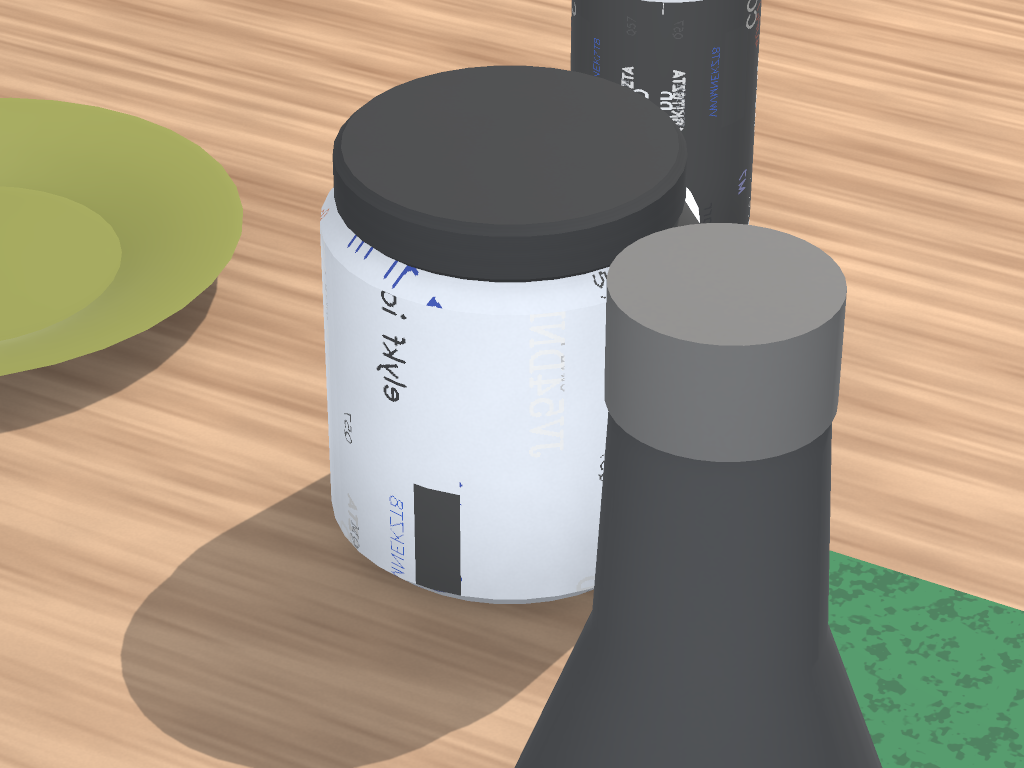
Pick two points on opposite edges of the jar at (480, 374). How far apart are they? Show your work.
Physical size ≈ 13.0 cm
Opposite edges: (440, 594), (538, 67)
Apparent size = sqrt((538 - 440)^2 + (594 - 67)^2) = 536 px
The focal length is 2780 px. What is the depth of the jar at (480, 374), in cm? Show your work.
Distance = focal length * physical size / apparent size = 2780 * 13.0 / 536 = 67.4 cm
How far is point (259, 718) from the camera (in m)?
0.64
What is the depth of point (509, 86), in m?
0.67
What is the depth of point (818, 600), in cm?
36.5
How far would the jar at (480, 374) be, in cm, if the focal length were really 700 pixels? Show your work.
Distance = focal length * physical size / apparent size = 700 * 13.0 / 536 = 17.0 cm
